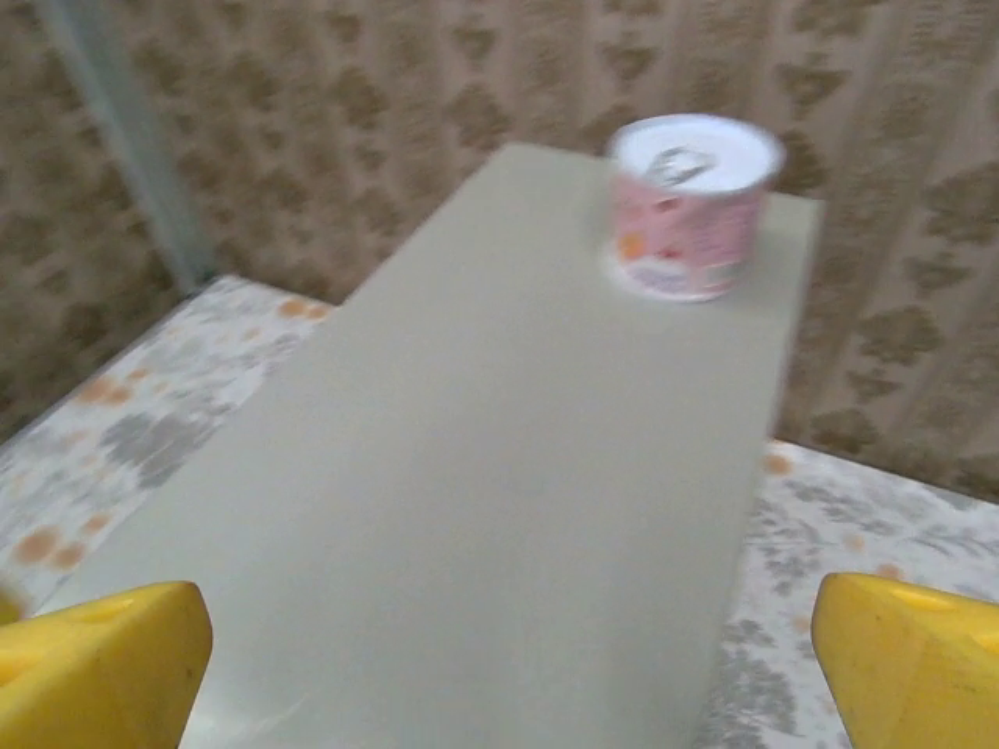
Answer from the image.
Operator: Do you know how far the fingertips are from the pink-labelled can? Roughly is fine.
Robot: 23 cm
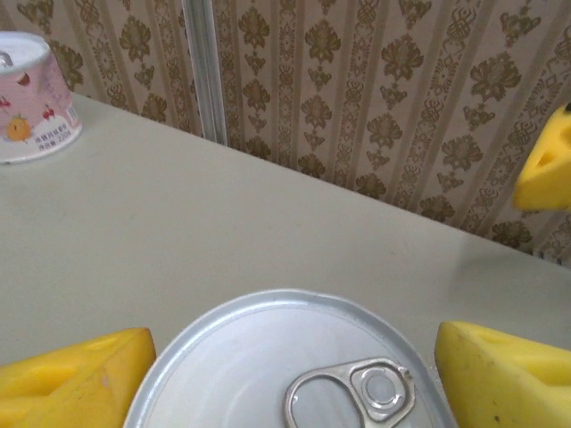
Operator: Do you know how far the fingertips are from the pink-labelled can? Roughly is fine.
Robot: 24 cm
